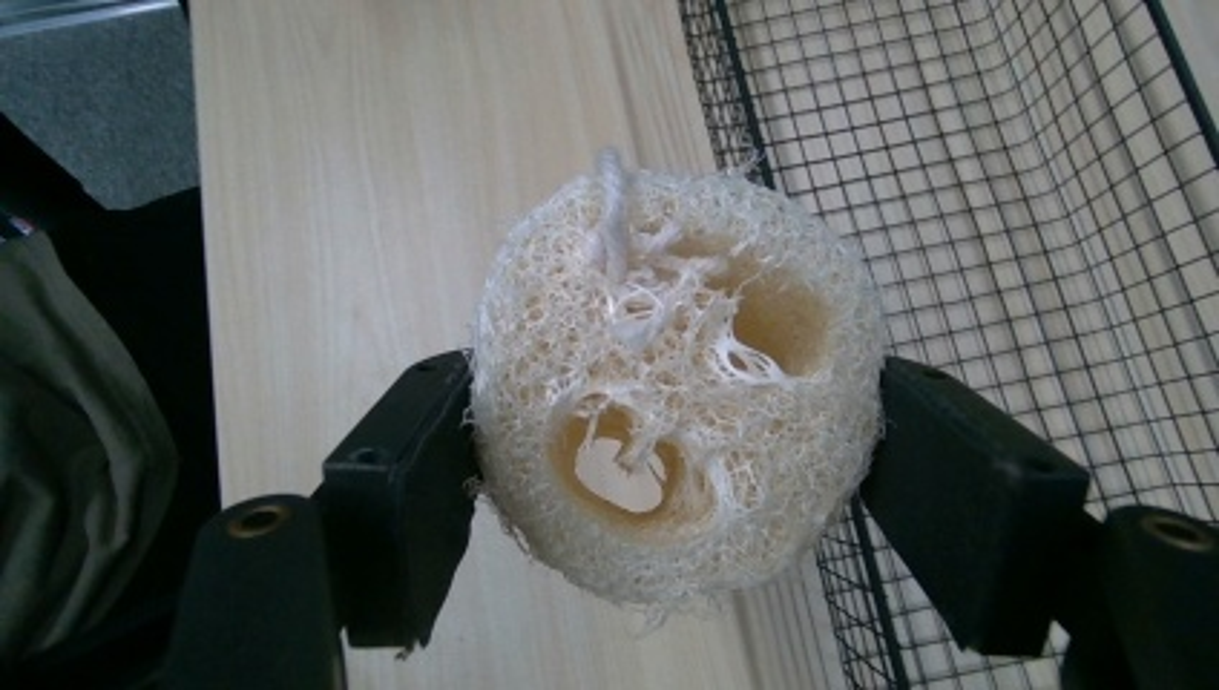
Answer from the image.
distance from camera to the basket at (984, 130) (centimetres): 28.9
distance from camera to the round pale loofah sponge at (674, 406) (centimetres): 7.1
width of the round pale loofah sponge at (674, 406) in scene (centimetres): 5.0
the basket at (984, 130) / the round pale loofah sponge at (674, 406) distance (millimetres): 295
